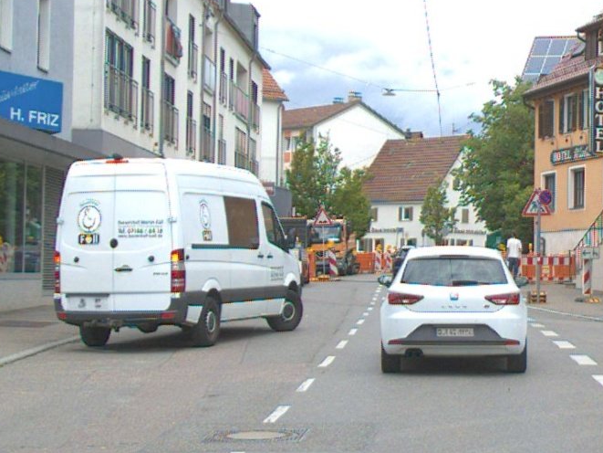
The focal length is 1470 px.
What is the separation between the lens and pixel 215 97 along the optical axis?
62.7 metres

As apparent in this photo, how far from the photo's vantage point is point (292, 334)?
2485 centimetres

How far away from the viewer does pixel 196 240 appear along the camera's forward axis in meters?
21.5

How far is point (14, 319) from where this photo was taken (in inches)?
1106

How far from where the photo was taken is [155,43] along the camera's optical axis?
164ft

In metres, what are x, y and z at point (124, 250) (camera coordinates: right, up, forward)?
(-2.45, -0.33, 21.18)

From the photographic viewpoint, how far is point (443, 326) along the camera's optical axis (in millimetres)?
16325

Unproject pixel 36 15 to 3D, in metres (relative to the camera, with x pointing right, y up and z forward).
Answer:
(-5.35, 4.11, 31.28)

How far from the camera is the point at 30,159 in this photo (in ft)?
101

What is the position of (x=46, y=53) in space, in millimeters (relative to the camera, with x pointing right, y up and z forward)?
(-5354, 3514, 32461)

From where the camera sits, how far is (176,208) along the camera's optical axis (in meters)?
21.1

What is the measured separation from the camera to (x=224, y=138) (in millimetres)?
66318

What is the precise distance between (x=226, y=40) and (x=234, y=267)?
145ft
